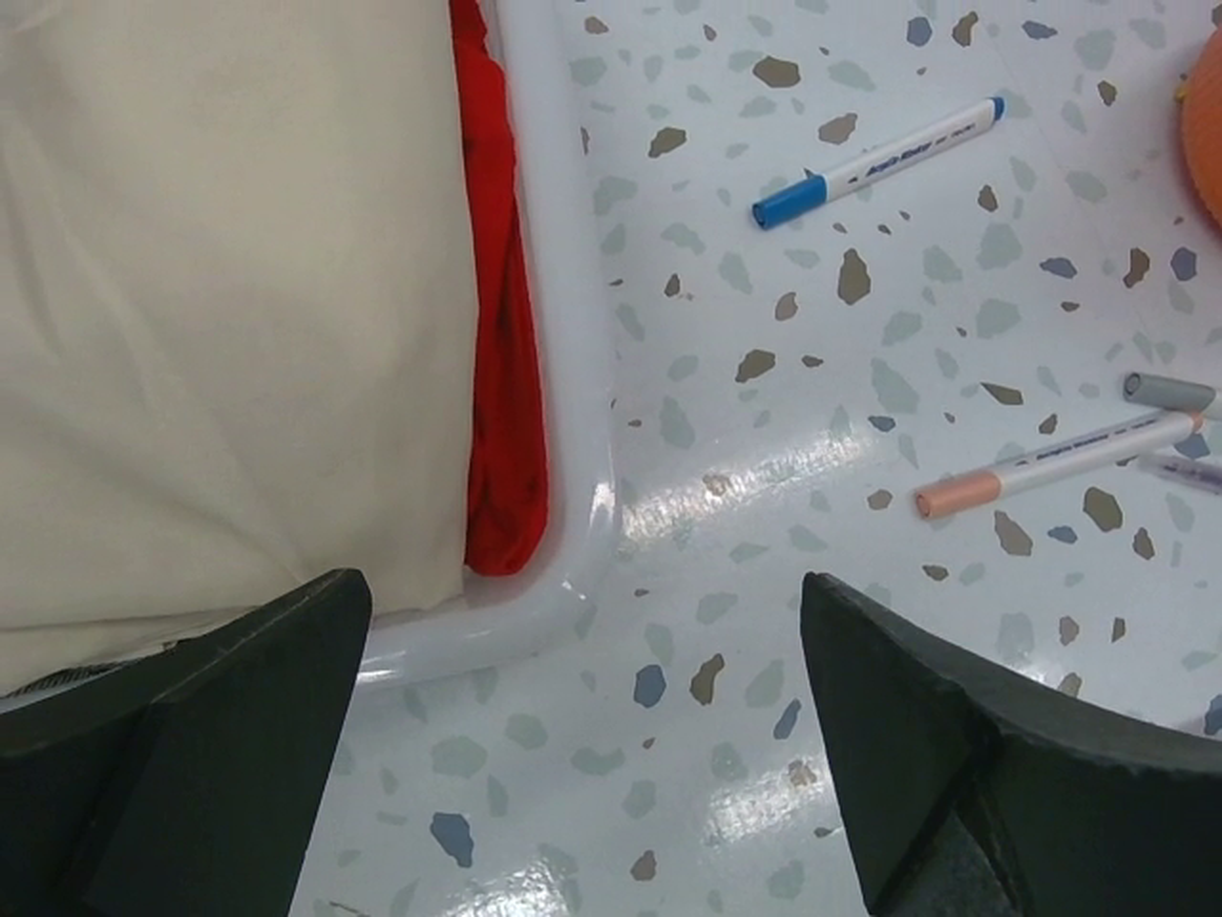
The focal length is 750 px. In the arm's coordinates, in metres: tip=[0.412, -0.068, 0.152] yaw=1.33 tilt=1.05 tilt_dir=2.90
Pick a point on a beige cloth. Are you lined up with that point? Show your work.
Beige cloth: pixel (239, 272)
Spot straight below the gripper: (587, 595)
Error right in the picture ≈ -0.078 m
Error up in the picture ≈ 0.068 m
Picture right, in the arm's axes = (cos(yaw), sin(yaw)) = (cos(1.33), sin(1.33)) = (0.238, 0.971)
Picture up, in the arm's axes = (-sin(yaw), cos(yaw)) = (-0.971, 0.238)
Move = error right × picture right + error up × picture up = -0.078 × (0.238, 0.971) + 0.068 × (-0.971, 0.238) = (-0.085, -0.060) m
New position = tip + move = (0.412, -0.068) + (-0.085, -0.060) = (0.327, -0.128) m
Length of the move = √((-0.085)² + (-0.060)²) = 0.104 m
Lined up (within 0.02 m)? 0.104 ≥ 0.02, so no
